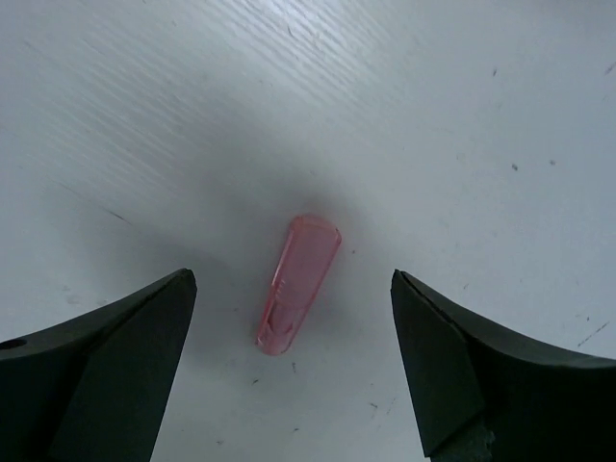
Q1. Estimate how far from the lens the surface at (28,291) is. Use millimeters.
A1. 194 mm

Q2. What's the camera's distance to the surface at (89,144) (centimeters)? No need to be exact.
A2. 17 cm

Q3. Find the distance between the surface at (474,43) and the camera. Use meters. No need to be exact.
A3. 0.17 m

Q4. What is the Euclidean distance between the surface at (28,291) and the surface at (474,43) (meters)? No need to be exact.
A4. 0.25 m

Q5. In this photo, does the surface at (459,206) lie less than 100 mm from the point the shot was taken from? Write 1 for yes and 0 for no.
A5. 0

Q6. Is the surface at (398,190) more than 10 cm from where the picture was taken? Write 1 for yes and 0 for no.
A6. 1

